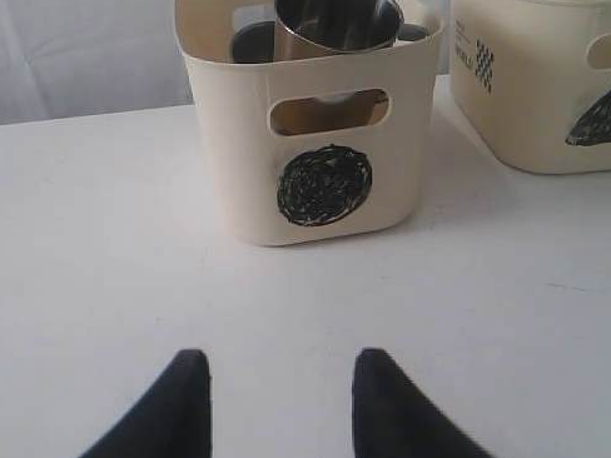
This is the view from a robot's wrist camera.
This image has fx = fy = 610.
Depth to the spot at pixel column 94, row 207, please. Tell me briefly.
Estimated at 57.3 centimetres.
Depth estimate for the spot at pixel column 8, row 90, please. Tell me briefly.
It's about 76.2 centimetres away.
Determine the distance from the spot at pixel column 94, row 207 to the spot at pixel column 354, row 310. Tell me briefly.
approx 28.2 centimetres
How far away from the viewer does the spot at pixel column 379, row 315 sit? Tell me briefly.
The camera is 43.0 centimetres from the spot at pixel column 379, row 315.
Let me know whether the spot at pixel column 269, row 324 is farther from the camera than 30 centimetres. True or false?
True.
